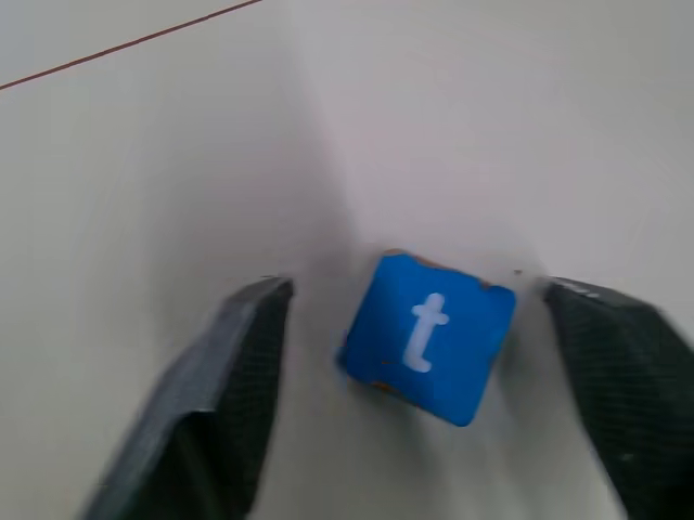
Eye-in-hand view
- Guess how far point column 625, row 342 is from the lens. Round it. Answer in a sentence.
- The range from the camera to point column 625, row 342 is 3 in.
- Out of point column 595, row 402 and point column 293, row 41, which one is the farther away? Answer in a sentence.
- Between point column 595, row 402 and point column 293, row 41, the object deeper in the scene is point column 293, row 41.
- From this vantage point, how far off is point column 448, row 238? Round it. Answer in a sentence.
- The estimated depth of point column 448, row 238 from the camera is 4 in.
- Find out if point column 514, row 315 is farther than 6.2 in from the camera
- nope
